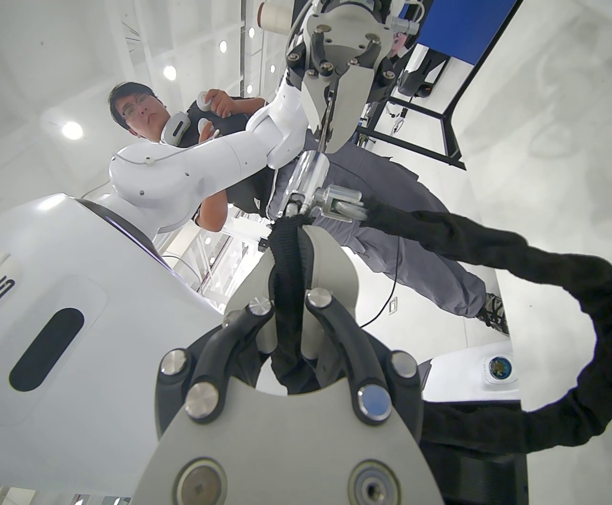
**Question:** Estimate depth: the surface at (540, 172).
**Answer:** ~0.256 m

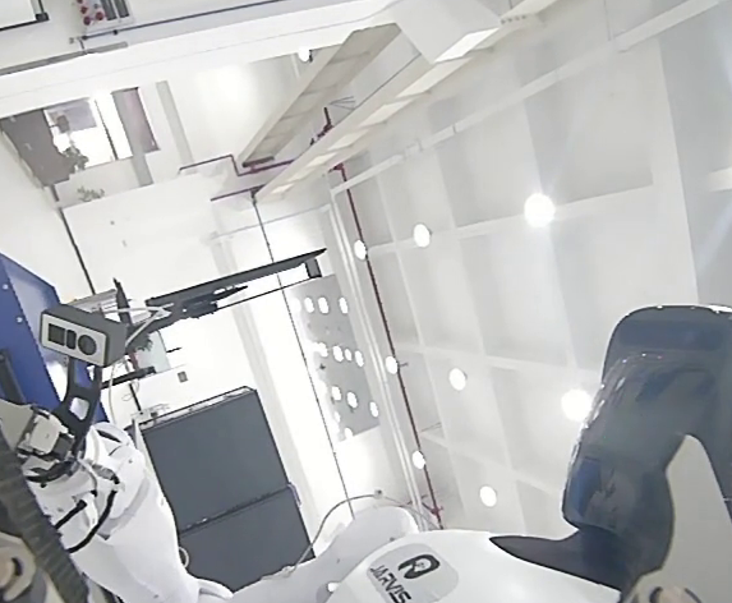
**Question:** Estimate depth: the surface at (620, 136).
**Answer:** ~3.828 m

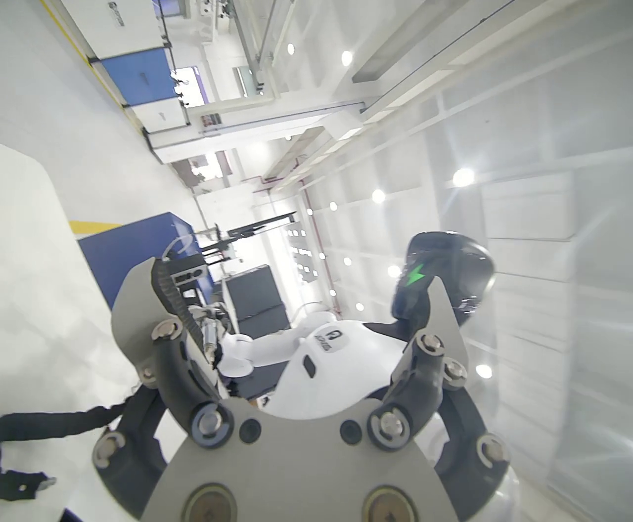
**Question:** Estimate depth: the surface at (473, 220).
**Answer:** ~2.874 m

